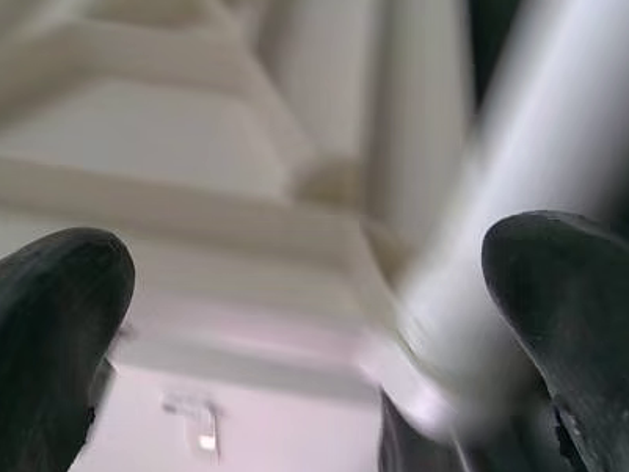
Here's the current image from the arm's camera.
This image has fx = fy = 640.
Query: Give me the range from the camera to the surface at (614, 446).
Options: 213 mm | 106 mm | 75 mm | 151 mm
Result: 75 mm
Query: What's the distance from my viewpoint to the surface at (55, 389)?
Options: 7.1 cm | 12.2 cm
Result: 7.1 cm
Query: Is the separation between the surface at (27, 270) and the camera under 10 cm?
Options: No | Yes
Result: Yes
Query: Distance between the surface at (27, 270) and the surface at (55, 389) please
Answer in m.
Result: 0.014 m
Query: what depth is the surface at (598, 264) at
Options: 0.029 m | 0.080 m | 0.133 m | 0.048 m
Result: 0.080 m
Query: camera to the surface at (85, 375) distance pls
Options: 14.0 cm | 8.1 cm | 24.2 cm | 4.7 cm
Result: 8.1 cm
